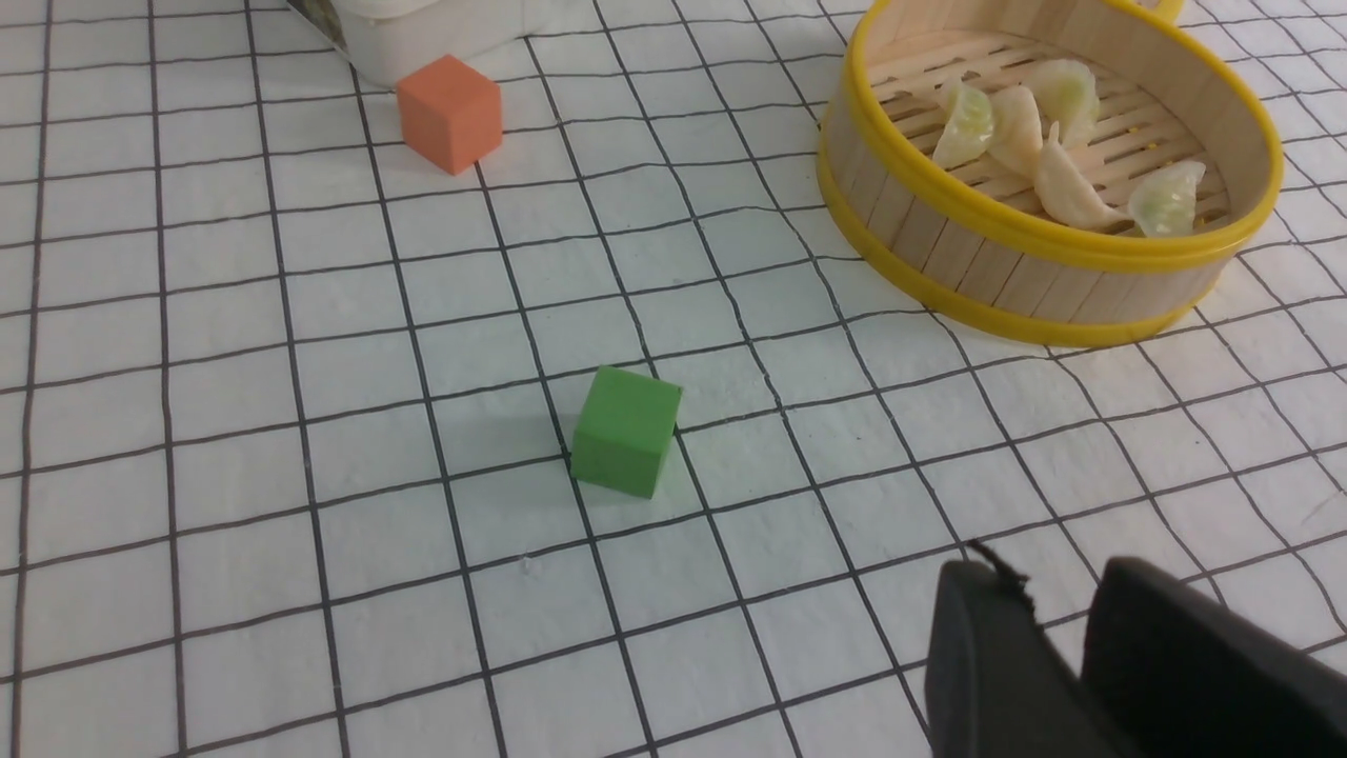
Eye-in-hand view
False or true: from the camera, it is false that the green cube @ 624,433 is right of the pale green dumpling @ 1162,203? true
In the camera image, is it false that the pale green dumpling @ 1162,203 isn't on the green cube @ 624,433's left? no
